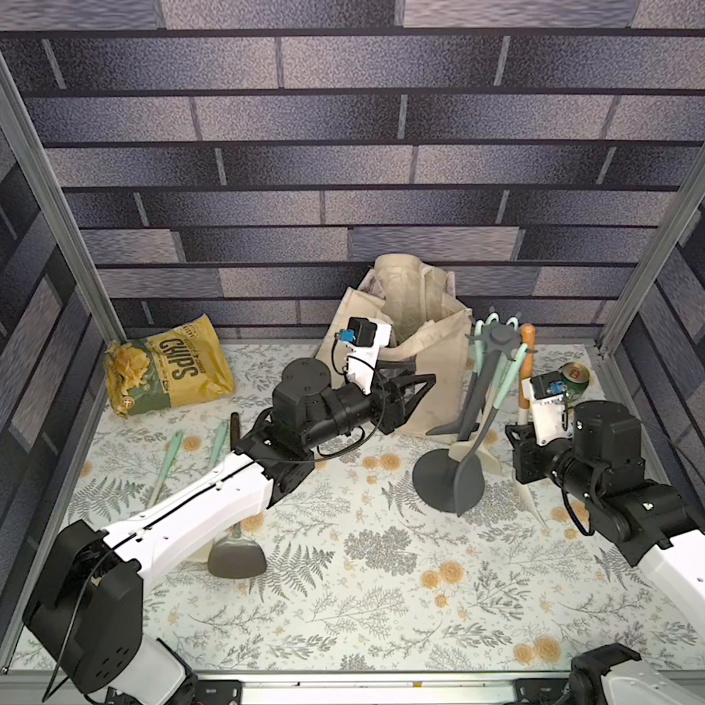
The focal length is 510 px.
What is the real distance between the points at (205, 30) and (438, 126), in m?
0.40
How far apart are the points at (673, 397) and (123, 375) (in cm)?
111.8
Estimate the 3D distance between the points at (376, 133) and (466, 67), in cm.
17.2
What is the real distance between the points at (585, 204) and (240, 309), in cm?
76.1
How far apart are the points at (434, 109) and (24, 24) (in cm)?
64.3
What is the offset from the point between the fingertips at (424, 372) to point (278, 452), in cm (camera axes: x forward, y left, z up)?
-10.9, 19.2, -9.8
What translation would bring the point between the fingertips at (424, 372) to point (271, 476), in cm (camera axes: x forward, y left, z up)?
-14.2, 19.6, -12.2
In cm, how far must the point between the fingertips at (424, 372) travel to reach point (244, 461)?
28.5
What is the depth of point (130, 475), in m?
1.01
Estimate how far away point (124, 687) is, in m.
0.55
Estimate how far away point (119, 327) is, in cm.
123.8
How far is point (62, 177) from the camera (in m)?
0.95
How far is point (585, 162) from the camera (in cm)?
94.4
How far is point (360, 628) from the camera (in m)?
0.83
